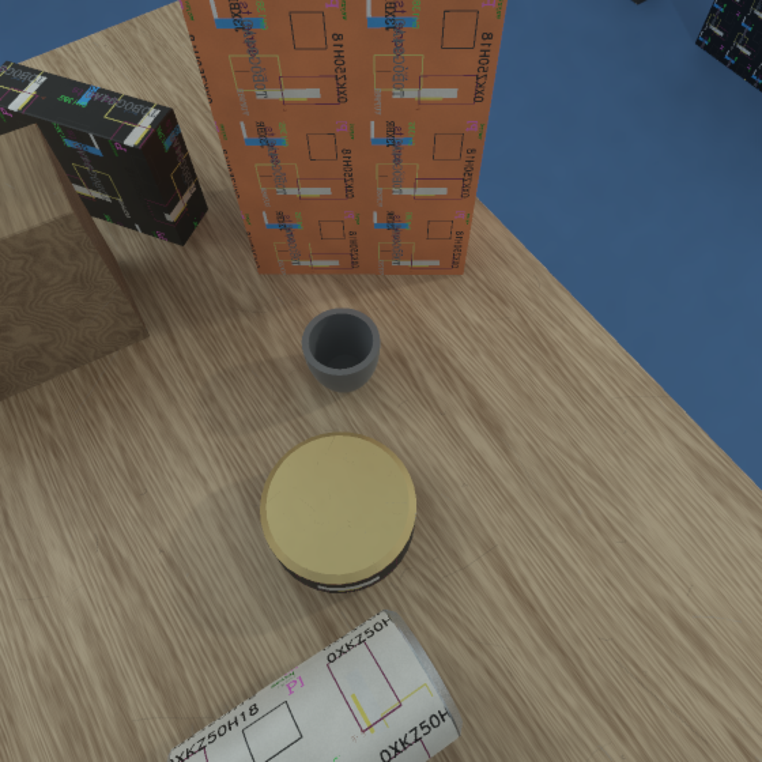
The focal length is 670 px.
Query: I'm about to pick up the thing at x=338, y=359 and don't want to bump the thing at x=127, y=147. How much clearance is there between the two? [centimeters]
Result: 13.5
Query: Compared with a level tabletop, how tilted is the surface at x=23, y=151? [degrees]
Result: 0
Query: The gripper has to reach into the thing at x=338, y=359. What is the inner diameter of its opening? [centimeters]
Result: 3.9
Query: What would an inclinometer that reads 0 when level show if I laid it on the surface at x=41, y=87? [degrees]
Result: 0
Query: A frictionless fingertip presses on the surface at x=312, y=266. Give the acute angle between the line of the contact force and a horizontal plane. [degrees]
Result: 0
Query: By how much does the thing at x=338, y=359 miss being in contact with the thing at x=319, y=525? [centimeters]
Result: 3.2
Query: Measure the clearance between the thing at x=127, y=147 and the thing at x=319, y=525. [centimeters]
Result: 19.2
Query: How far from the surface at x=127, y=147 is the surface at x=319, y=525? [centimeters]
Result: 25.6
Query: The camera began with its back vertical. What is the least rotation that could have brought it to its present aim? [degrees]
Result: 63
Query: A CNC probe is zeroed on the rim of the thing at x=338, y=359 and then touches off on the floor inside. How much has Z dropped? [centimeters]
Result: 3.8
